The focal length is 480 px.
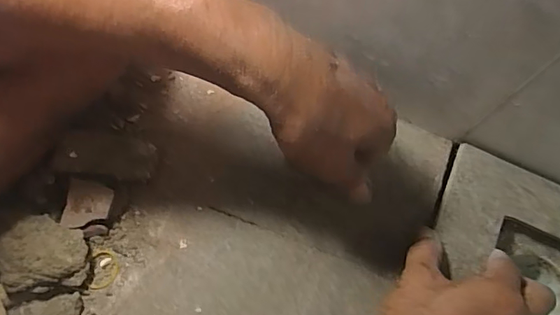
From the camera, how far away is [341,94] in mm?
292

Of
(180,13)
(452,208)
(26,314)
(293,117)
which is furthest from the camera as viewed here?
(452,208)

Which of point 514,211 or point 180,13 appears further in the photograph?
point 514,211

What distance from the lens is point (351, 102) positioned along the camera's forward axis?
0.298 meters

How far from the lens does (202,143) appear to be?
0.432 m

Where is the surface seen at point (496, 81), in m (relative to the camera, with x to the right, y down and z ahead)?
(0.152, -0.053, 0.353)

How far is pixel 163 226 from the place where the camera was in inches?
16.00

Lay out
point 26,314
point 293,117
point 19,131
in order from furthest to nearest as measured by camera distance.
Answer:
point 26,314, point 19,131, point 293,117

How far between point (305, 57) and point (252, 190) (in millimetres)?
173

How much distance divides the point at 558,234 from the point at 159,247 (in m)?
0.344

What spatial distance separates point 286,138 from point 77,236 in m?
0.203

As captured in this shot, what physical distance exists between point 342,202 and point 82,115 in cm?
24.1

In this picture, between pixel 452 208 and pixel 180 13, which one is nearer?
pixel 180 13

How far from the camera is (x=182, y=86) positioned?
1.455 feet

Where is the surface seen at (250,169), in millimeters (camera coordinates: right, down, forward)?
(-26, 10, 429)

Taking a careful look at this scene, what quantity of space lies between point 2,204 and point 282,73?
0.869 ft

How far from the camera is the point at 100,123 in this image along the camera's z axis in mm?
421

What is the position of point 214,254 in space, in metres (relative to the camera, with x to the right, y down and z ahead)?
(-0.056, 0.082, 0.402)

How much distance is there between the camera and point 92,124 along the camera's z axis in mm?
420

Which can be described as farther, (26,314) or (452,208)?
(452,208)

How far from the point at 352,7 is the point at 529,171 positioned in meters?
0.228

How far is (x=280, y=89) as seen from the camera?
27.3cm

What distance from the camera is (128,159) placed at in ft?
1.303
